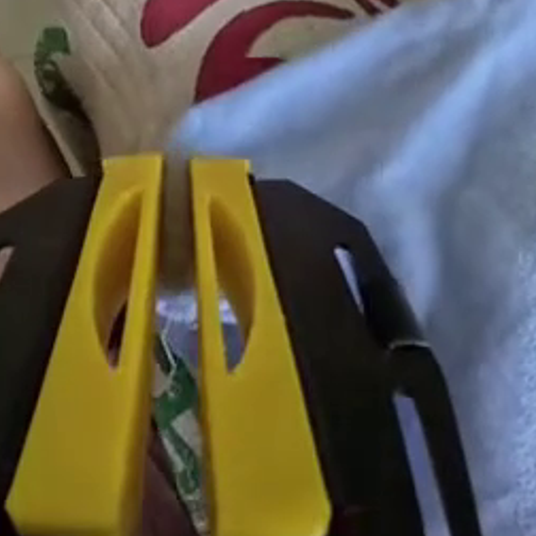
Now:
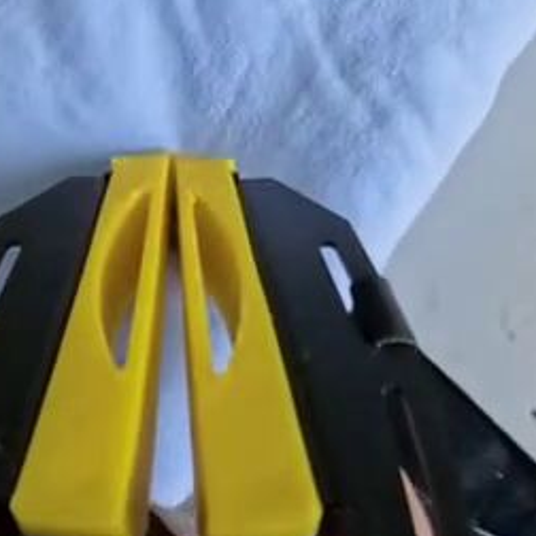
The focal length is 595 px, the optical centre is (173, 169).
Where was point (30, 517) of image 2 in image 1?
on the gripper
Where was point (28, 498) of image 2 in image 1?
on the gripper
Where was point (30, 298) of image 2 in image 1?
on the gripper
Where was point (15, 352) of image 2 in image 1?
on the gripper
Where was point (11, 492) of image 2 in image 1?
on the gripper
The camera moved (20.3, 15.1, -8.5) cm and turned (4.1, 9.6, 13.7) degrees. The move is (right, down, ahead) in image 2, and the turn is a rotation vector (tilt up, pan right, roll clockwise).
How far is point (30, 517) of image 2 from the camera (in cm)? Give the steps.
Match in image 1: it moves with the camera, so can't triangulate
Depth by eye ≈ 5.8 cm
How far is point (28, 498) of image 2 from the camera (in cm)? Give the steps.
Match in image 1: it moves with the camera, so can't triangulate
Depth by eye ≈ 6.0 cm
